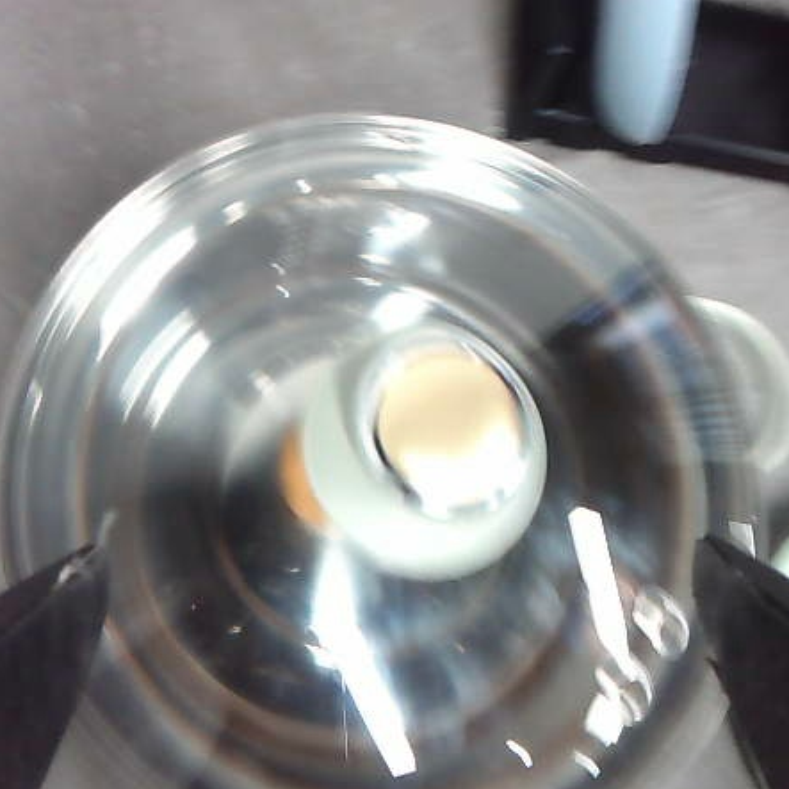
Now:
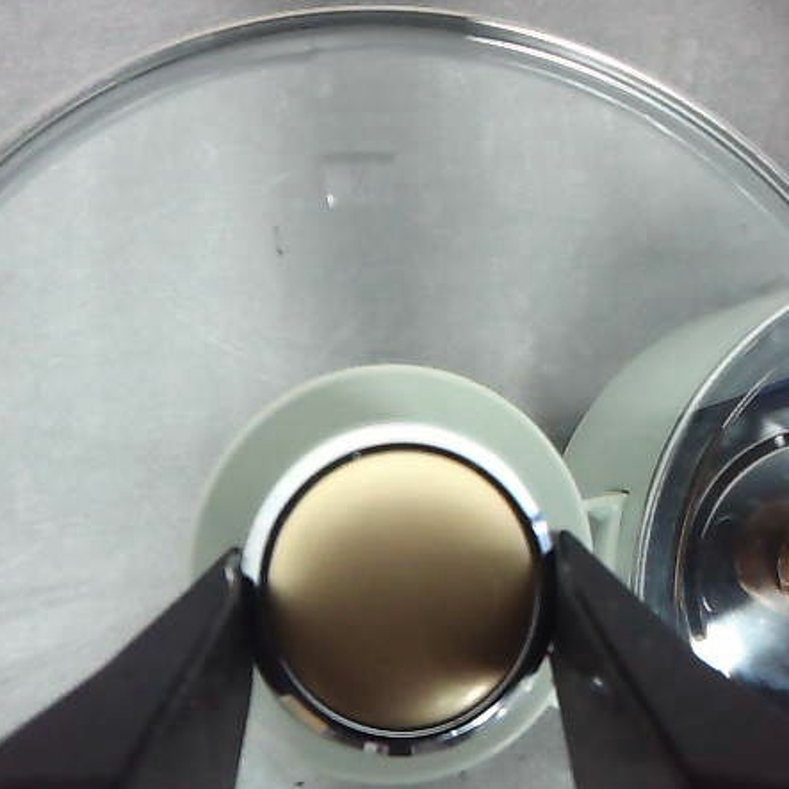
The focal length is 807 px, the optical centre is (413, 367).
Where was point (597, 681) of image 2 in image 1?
on the gripper
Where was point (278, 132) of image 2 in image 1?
out of view
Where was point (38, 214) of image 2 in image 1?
out of view
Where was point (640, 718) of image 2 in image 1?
on the gripper
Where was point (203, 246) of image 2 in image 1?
out of view
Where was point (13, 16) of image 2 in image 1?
out of view
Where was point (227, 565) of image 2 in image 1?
on the gripper
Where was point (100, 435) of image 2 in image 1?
out of view
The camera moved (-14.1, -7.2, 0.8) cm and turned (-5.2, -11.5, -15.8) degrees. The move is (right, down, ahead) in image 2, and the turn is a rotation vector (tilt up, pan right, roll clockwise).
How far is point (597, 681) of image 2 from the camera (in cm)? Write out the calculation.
In image 1: it moves with the camera, so can't triangulate
Depth by eye ~ 9.9 cm
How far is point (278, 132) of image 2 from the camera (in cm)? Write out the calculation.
In image 1: out of view, so can't triangulate
Depth by eye ~ 40.6 cm
